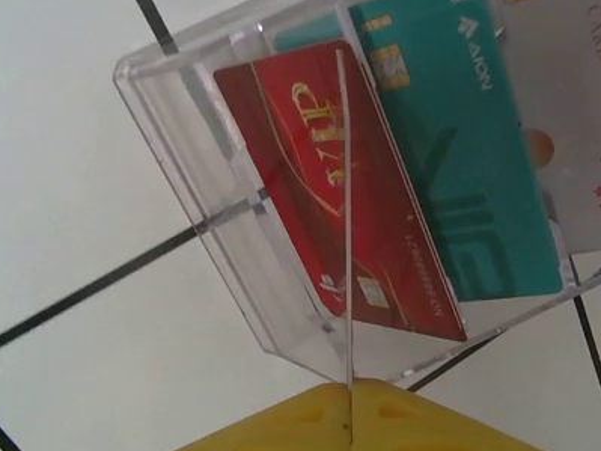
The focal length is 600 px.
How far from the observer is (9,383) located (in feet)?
0.594

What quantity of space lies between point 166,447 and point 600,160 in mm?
162

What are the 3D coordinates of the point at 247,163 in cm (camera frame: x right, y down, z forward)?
(-1.6, -1.9, 18.1)

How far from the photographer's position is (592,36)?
14.1cm

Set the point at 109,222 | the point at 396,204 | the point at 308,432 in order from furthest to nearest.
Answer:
the point at 109,222 > the point at 396,204 > the point at 308,432

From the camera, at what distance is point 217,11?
0.168m

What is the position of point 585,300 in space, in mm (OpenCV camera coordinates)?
(120, 32, 245)

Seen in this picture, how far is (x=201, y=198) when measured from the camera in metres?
0.181

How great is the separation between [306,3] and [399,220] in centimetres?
6.5

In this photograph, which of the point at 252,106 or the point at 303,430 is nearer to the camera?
the point at 303,430

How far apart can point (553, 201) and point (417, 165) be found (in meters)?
0.042

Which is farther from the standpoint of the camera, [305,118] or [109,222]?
[109,222]

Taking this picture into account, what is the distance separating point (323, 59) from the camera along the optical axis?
5.37 inches

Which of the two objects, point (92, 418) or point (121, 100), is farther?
point (92, 418)

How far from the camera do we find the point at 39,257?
173 mm

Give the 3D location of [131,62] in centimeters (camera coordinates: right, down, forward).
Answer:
(-4.6, -4.5, 16.5)

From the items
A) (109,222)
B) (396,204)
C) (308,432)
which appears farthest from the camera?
(109,222)

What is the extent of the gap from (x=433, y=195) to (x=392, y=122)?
0.023 metres

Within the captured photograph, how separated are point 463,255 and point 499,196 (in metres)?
0.022

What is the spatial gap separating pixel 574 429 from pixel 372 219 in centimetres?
17.8

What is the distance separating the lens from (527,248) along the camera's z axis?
15.9cm

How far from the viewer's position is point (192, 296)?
190 millimetres

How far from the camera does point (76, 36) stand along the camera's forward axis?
0.159 metres
